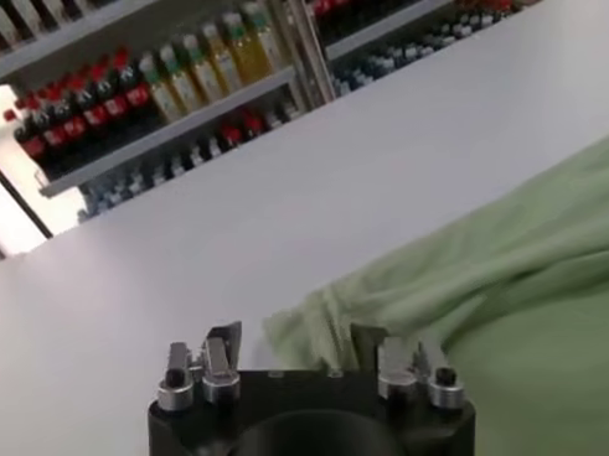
Any idea how far the point at (x=252, y=161) is from the point at (x=159, y=174), in centimetres? Use a full sentence.
Answer: The distance of the point at (x=252, y=161) from the point at (x=159, y=174) is about 92.7 cm.
Any idea how far the point at (x=111, y=219) is from the point at (x=376, y=192), in centimetres? Use a full sentence.
Answer: The distance of the point at (x=111, y=219) from the point at (x=376, y=192) is about 40.3 cm.
Any idea how far the point at (x=155, y=295) is from the point at (x=122, y=242), in centimetres? Use a full sentence.
Answer: The distance of the point at (x=155, y=295) from the point at (x=122, y=242) is about 16.0 cm.
I need to know if the point at (x=111, y=219) is closer than 40 cm to the camera.
Answer: no
